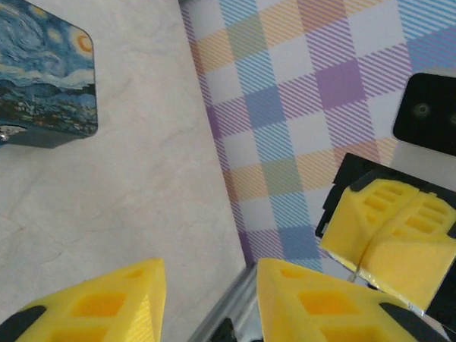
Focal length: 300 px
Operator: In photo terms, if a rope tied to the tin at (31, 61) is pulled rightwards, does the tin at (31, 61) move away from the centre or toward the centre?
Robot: Toward the centre.
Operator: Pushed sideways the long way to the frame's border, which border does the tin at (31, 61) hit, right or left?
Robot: Right.
